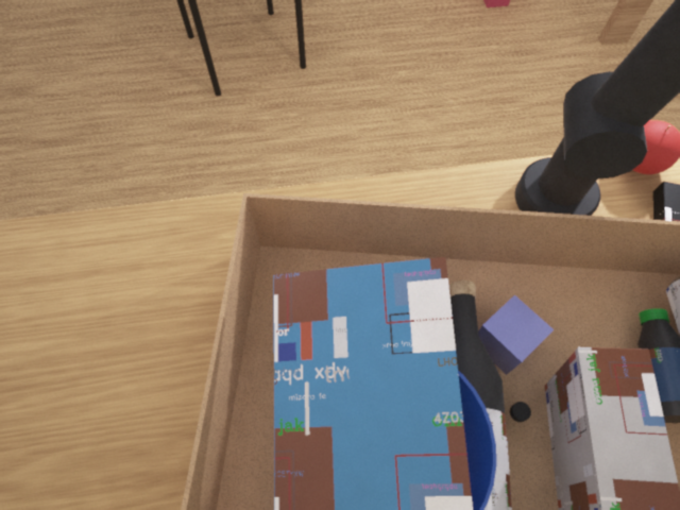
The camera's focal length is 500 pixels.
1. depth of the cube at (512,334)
About 55.8cm.
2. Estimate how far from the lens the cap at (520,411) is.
About 56.2cm.
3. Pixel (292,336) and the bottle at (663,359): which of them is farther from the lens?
The bottle at (663,359).
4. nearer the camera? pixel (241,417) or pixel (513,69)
Pixel (241,417).
